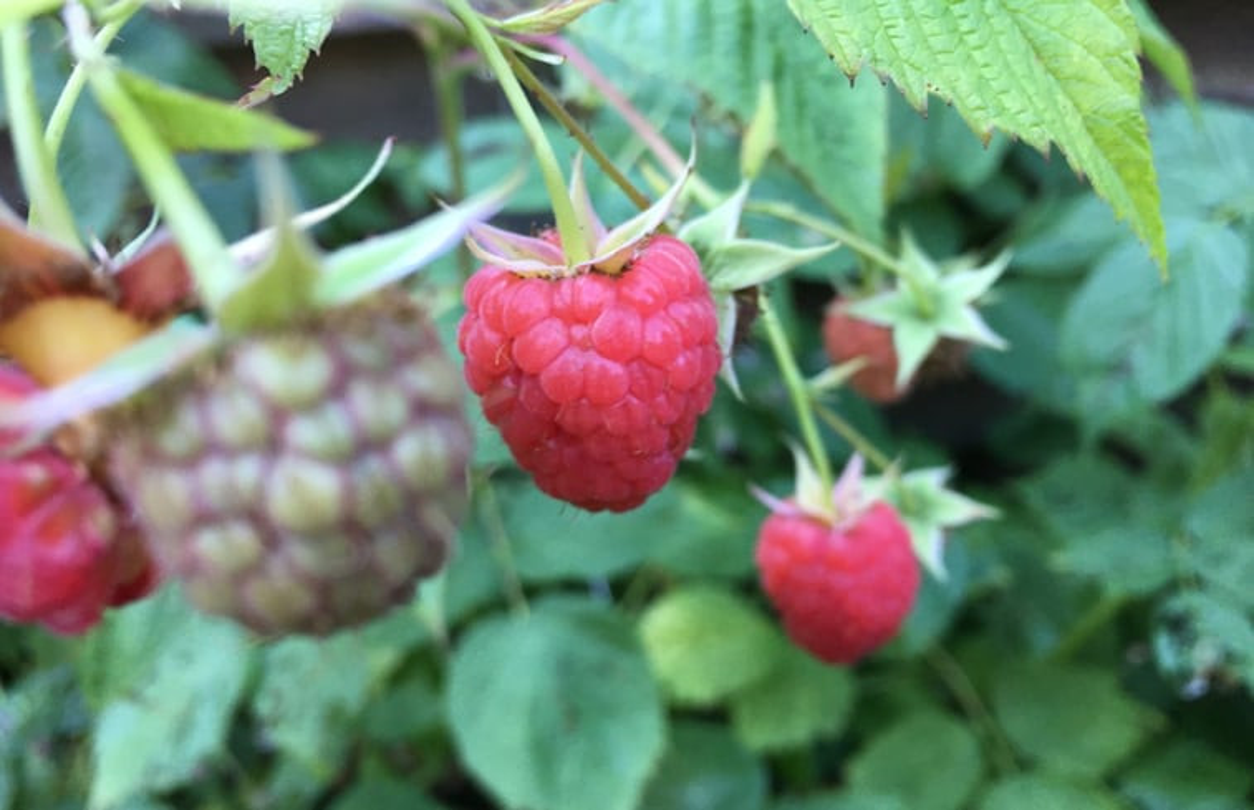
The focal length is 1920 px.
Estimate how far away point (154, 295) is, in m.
0.122
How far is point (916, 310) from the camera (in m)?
0.198
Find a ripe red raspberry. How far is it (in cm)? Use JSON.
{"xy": [597, 371], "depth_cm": 14.7}
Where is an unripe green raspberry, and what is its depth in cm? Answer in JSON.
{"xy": [303, 469], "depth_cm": 11.5}
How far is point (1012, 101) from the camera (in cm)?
16.0
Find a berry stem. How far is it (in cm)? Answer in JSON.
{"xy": [795, 391], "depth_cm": 18.5}
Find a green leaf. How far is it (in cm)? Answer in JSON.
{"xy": [1153, 320], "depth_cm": 25.3}
